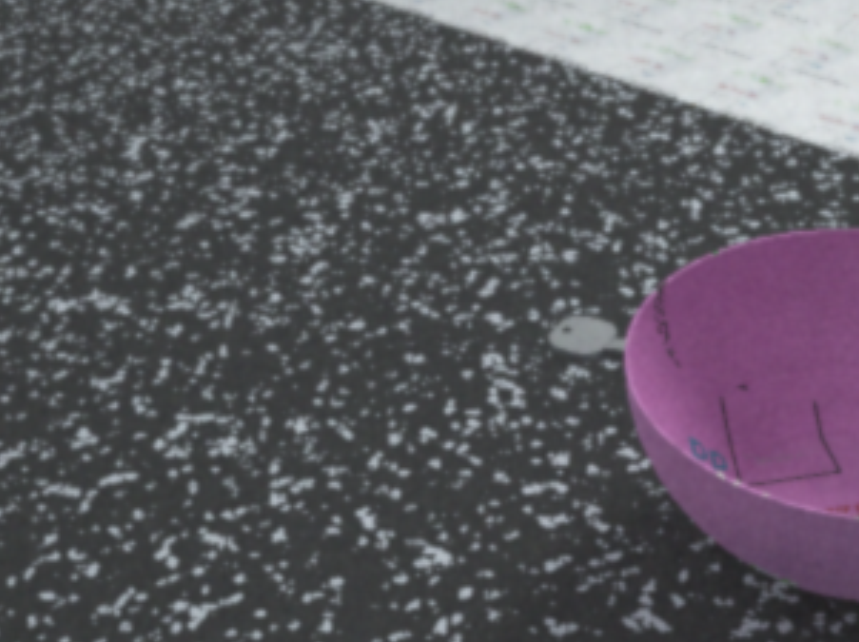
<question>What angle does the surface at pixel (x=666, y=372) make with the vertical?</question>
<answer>roughly 23 deg</answer>
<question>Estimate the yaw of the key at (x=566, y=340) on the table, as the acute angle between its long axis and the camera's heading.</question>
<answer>roughly 51 deg</answer>
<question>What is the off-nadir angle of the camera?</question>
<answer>roughly 57 deg</answer>
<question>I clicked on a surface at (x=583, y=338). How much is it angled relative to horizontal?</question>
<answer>roughly 2 deg</answer>
